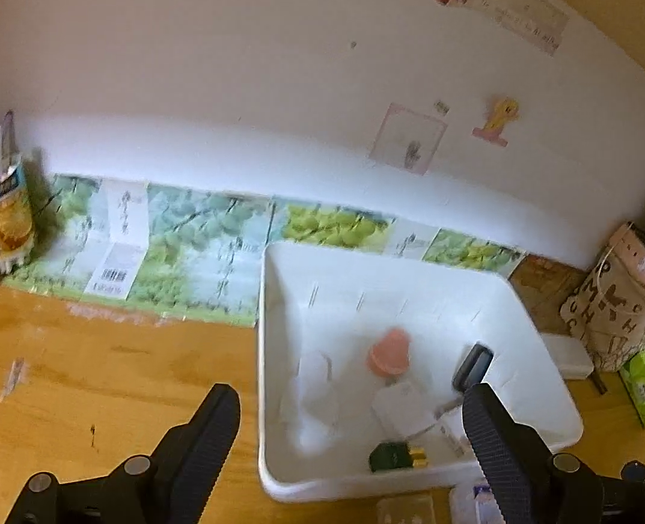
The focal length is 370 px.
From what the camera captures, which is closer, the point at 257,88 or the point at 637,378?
the point at 257,88

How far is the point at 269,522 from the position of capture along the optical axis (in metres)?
0.237

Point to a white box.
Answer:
(401, 408)

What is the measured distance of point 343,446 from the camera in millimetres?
304

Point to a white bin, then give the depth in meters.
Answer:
[551, 371], 0.329 meters

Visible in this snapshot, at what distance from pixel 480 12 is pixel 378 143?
187 millimetres

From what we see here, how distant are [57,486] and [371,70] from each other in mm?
384

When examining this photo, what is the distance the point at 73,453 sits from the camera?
9.06 inches

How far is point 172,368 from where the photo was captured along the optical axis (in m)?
0.328

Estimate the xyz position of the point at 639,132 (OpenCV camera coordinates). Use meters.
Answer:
(0.441, -0.199, 0.355)

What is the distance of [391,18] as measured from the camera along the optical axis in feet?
0.976

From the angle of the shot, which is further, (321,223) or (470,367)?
(321,223)

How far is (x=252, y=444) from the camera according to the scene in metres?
0.290

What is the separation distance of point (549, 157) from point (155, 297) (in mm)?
506

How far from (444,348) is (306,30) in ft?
1.288

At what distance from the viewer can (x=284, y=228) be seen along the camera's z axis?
44.7cm

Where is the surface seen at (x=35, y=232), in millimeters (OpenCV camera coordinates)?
(-378, -47, 376)

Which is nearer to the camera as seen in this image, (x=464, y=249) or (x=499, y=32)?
(x=499, y=32)

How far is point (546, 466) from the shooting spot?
0.064 metres
